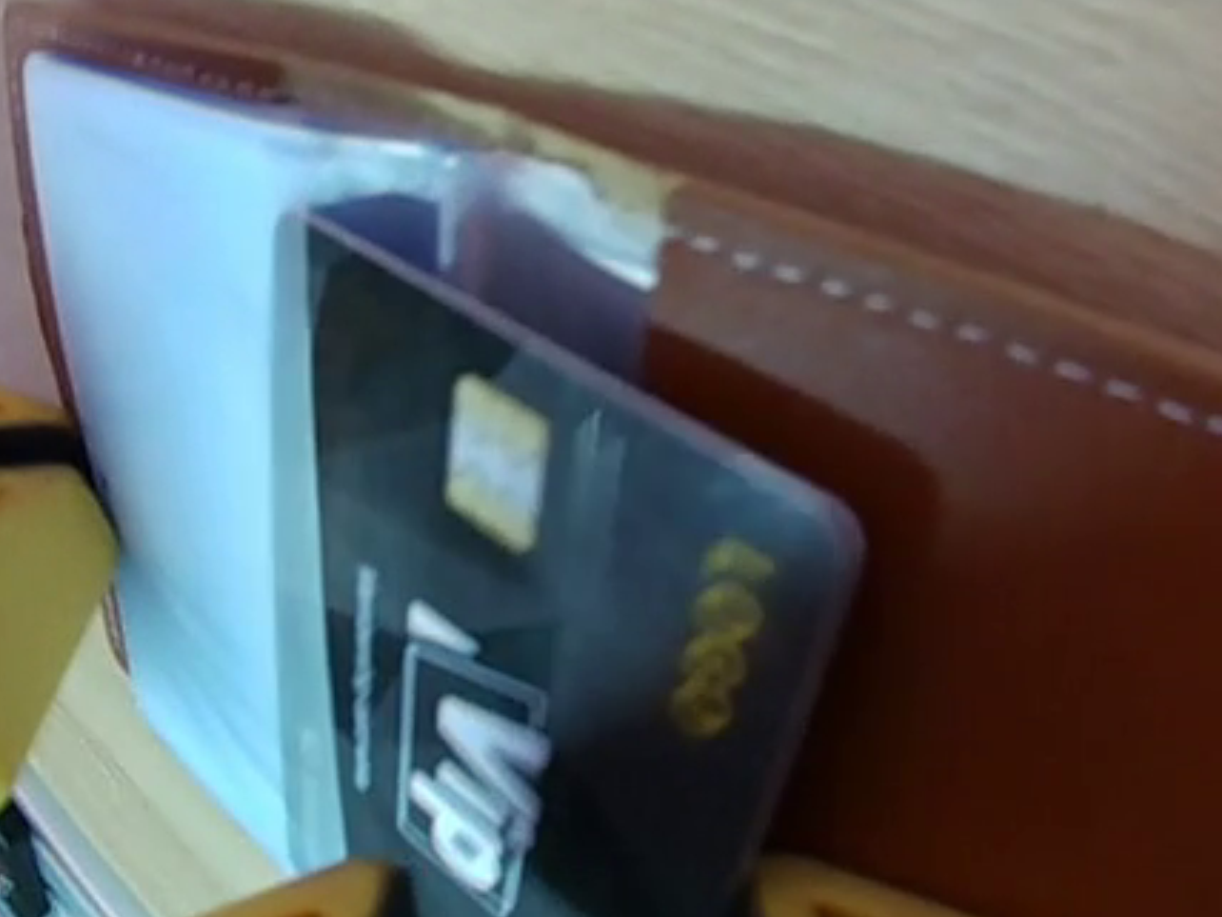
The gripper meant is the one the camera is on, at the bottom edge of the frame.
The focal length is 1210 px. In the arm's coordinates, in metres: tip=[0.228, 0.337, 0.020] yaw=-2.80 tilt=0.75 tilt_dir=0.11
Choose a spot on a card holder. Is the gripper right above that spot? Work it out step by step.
Card holder: at (1086, 618)
Going straight down, the gripper lands at: (602, 895)
Error right in the picture ~ 0.032 m
Error up in the picture ~ 0.036 m
Picture right, in the arm's axes = (cos(yaw), sin(yaw)) = (cos(-2.80), sin(-2.80)) = (-0.942, -0.335)
Picture up, in the arm's axes = (-sin(yaw), cos(yaw)) = (0.335, -0.942)
Move = error right * picture right + error up * picture up = 0.032 * (-0.942, -0.335) + 0.036 * (0.335, -0.942) = (-0.018, -0.045) m
Goal = tip + move = (0.228, 0.337) + (-0.018, -0.045) = (0.210, 0.292) m
Distance to move = sqrt((-0.018)**2 + (-0.045)**2) = 0.048 m
Lined up (within 0.02 m)? 0.048 >= 0.02, so no
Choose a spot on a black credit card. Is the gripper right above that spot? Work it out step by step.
Black credit card: at (572, 647)
Going straight down, the gripper lands at: (602, 895)
Error right in the picture ~ -0.003 m
Error up in the picture ~ 0.024 m
Picture right, in the arm's axes = (cos(yaw), sin(yaw)) = (cos(-2.80), sin(-2.80)) = (-0.942, -0.335)
Picture up, in the arm's axes = (-sin(yaw), cos(yaw)) = (0.335, -0.942)
Move = error right * picture right + error up * picture up = -0.003 * (-0.942, -0.335) + 0.024 * (0.335, -0.942) = (0.011, -0.022) m
Goal = tip + move = (0.228, 0.337) + (0.011, -0.022) = (0.239, 0.315) m
Distance to move = sqrt(0.011**2 + (-0.022)**2) = 0.025 m
Lined up (within 0.02 m)? 0.025 >= 0.02, so no
